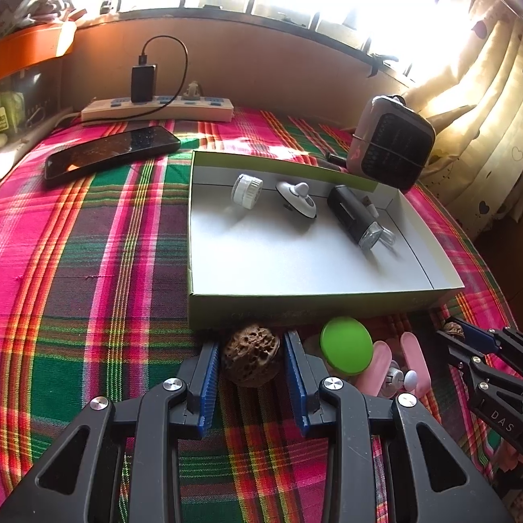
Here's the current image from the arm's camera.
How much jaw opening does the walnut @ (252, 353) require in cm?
2.7 cm.
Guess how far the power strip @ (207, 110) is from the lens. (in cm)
32.4 cm.
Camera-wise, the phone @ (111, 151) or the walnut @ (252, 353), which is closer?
The walnut.
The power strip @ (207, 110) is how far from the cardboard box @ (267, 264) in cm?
30.1 cm.
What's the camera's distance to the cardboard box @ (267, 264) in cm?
17.6 cm.
